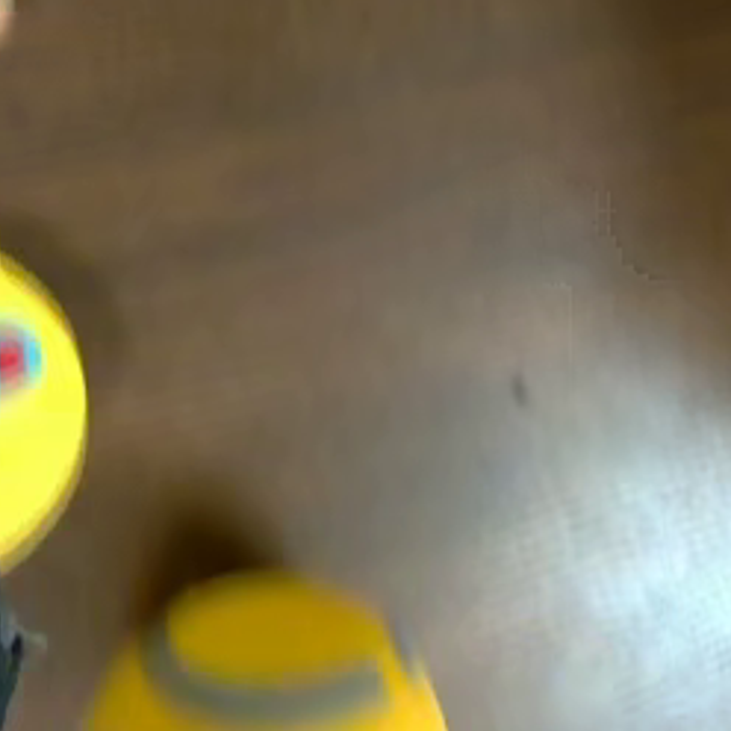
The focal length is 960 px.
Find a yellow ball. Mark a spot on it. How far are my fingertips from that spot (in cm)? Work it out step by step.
Where the fingertips would meet: pixel (466, 600), depth ≈ 9.5 cm
Yellow ball: pixel (266, 691), depth ≈ 13.6 cm
Ahead = object depth - fingertip depth = 13.6 - 9.5 = 4.1 cm
Right of the fingertips ≈ -2.9 cm
Down from the fingertips ≈ 2.8 cm
Distance = √(ahead² + right² + down²) = √(4.1² + (-2.9)² + 2.8²) = 5.7 cm
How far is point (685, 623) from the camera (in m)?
0.221
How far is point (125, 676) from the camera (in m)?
0.147
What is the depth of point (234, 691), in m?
0.136
